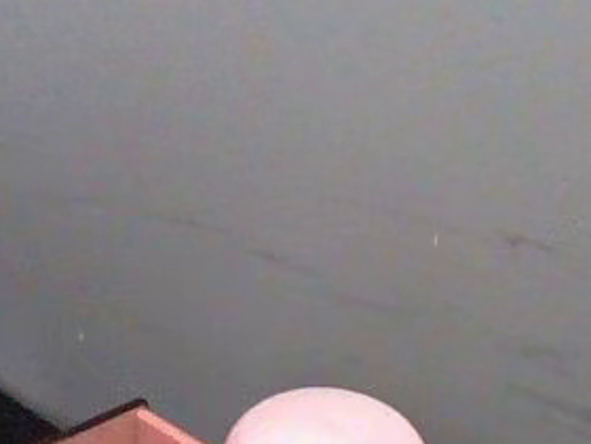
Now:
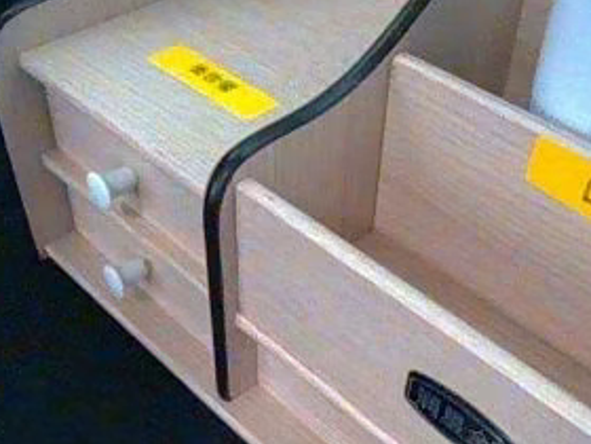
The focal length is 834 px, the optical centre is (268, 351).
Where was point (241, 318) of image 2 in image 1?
out of view
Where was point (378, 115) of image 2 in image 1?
out of view
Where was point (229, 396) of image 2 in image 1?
out of view
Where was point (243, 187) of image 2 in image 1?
out of view
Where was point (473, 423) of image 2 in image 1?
out of view
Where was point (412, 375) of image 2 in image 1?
out of view
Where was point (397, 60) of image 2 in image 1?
out of view
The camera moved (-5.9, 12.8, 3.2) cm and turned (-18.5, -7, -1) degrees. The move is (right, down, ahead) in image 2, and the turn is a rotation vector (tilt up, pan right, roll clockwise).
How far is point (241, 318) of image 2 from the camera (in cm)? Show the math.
In image 1: out of view, so can't triangulate
Estimated depth ≈ 24.3 cm
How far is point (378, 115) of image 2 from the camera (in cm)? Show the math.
In image 1: out of view, so can't triangulate
Estimated depth ≈ 23.5 cm
